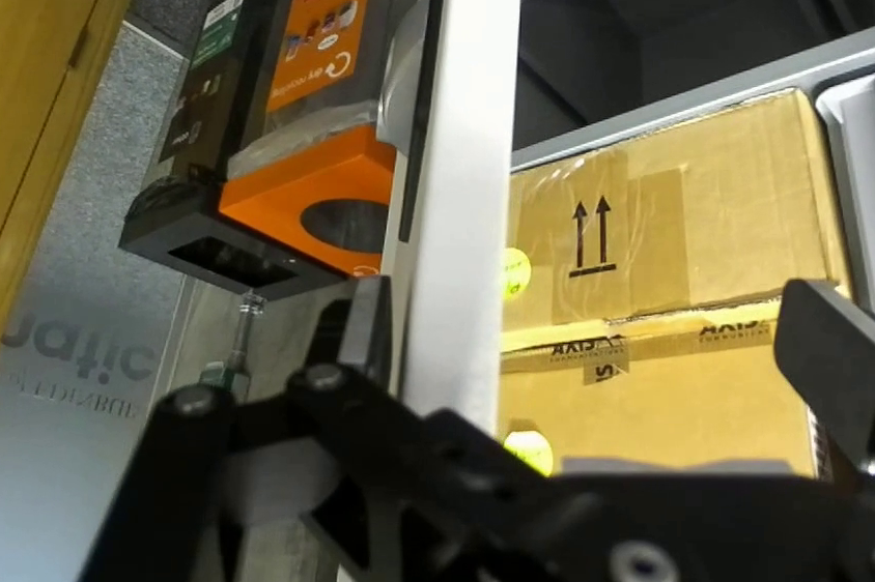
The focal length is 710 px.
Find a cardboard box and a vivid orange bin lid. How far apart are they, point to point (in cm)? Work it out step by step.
Cardboard box: pixel (672, 223), depth ≈ 66.4 cm
Vivid orange bin lid: pixel (312, 199), depth ≈ 103.4 cm
Offset across the image ≈ 40.5 cm
Depth offset = 103.4 - 66.4 = 37.0 cm
Distance = √(offset across the image² + depth offset²) = √(40.5² + 37.0²) = 54.9 cm
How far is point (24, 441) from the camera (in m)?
1.347
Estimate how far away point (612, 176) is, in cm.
72.8
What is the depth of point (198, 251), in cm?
132.9
